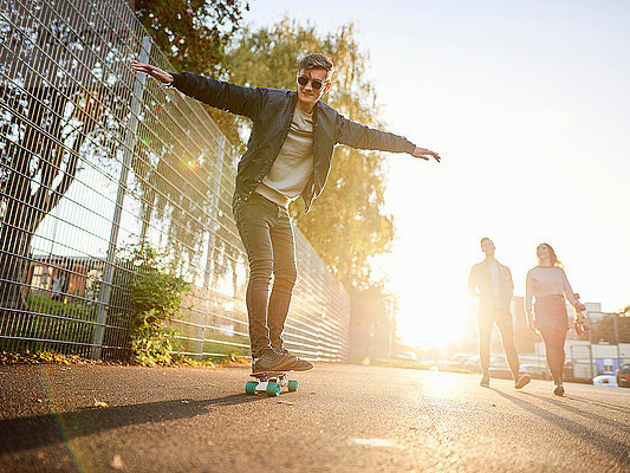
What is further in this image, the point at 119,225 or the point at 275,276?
the point at 119,225

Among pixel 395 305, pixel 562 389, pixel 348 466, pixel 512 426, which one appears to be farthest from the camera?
pixel 395 305

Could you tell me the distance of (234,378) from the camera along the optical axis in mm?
4557

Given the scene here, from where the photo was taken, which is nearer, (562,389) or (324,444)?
(324,444)

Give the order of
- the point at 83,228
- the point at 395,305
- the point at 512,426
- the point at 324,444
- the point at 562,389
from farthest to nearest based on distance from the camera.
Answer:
the point at 395,305, the point at 562,389, the point at 83,228, the point at 512,426, the point at 324,444

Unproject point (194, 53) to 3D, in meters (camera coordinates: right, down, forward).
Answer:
(-2.16, -3.27, 9.34)

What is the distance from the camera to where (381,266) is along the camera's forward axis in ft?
64.9

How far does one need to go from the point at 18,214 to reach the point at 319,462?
2.92 meters

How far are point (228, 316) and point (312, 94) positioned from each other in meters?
4.77

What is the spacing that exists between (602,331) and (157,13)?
32796 millimetres

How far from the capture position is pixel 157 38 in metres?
9.02

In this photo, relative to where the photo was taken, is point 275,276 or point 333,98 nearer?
point 275,276

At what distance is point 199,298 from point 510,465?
17.7ft

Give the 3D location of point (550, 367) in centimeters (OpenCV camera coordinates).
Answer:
(296, 164, 660)

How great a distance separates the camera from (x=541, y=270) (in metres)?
6.91

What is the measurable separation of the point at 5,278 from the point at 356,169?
39.1 ft

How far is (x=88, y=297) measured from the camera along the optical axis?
174 inches

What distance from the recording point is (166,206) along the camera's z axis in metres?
5.61

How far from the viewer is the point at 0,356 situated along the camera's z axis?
11.0ft

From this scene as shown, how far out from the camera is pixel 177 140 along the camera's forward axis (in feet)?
19.3

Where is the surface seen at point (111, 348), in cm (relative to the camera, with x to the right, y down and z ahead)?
(-186, 102, 476)

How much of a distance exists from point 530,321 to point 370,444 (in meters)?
5.94

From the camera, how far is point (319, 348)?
597 inches
